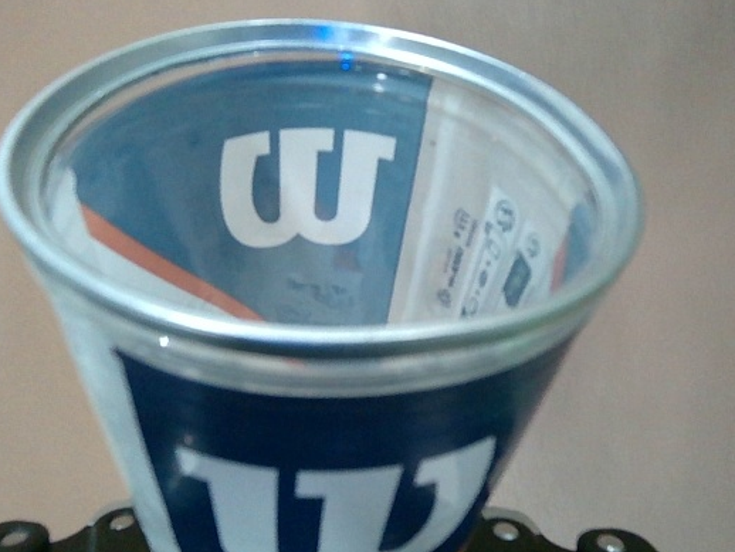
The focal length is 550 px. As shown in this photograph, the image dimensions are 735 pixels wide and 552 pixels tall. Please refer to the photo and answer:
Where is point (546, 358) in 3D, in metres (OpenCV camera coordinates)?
(0.032, 0.015, 0.100)

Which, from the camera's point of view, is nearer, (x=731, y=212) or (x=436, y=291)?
(x=436, y=291)

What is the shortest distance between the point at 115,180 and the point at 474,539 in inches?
4.31

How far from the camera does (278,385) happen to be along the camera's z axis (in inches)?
2.41

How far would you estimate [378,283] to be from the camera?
0.521 ft

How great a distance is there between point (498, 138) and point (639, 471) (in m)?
0.180

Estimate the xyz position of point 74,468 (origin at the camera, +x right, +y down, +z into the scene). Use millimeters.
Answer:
(-193, 127, 353)

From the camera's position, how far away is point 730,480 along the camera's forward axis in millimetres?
226

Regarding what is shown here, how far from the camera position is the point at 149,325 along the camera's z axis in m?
0.063

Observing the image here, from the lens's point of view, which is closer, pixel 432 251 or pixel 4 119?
pixel 432 251

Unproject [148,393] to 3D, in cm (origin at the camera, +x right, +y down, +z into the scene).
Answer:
(-2.7, 1.5, 6.8)

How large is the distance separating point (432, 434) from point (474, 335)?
1.5 centimetres

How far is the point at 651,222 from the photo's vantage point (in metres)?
0.215

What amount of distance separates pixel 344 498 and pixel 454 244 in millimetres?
84

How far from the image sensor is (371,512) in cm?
7.7

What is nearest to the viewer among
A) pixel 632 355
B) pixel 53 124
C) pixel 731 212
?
pixel 53 124

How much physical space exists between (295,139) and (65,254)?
81 millimetres

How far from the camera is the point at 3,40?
298 millimetres

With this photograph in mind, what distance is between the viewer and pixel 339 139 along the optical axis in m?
0.142

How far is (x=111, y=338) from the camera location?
0.218ft

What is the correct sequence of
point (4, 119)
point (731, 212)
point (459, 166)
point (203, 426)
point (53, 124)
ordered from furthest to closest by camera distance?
point (4, 119) > point (731, 212) > point (459, 166) > point (53, 124) > point (203, 426)

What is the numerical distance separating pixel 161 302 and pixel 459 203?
0.092 m

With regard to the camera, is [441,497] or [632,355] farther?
[632,355]
